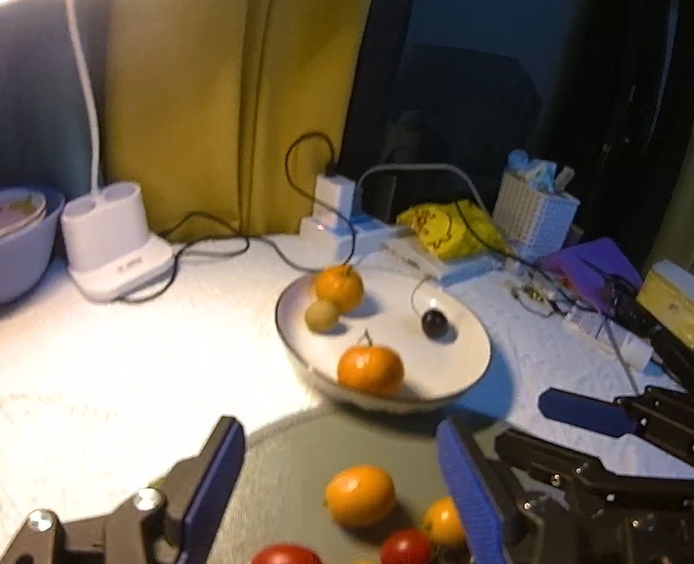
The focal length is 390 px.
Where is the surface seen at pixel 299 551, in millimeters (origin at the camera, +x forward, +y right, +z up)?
(139, -21, -117)

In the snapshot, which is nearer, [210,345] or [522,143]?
[210,345]

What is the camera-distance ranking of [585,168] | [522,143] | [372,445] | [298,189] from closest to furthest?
1. [372,445]
2. [298,189]
3. [522,143]
4. [585,168]

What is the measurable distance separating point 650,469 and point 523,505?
1.007 feet

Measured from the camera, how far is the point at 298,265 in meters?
0.42

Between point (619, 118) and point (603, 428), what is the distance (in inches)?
38.73

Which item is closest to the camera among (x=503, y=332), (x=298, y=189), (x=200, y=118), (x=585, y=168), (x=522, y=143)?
(x=200, y=118)

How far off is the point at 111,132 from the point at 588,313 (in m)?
0.56

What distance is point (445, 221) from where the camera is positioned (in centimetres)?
44.2

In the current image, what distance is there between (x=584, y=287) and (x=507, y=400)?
242 millimetres

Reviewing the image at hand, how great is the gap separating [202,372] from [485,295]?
0.32 m

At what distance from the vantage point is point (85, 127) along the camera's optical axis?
0.892 feet

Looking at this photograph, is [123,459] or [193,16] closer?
[123,459]

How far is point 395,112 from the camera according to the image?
0.52m

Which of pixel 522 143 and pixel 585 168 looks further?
pixel 585 168

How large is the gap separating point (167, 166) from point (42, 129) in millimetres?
145

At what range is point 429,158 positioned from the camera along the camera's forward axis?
0.63 metres

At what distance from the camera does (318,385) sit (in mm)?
244

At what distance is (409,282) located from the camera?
0.37 meters

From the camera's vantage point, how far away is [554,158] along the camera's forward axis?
0.86 meters

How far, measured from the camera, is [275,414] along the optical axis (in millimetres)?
239

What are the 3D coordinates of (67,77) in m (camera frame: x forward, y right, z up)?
(0.238, -0.239, 0.189)

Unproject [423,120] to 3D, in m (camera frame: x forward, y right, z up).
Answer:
(0.574, 0.121, 0.261)
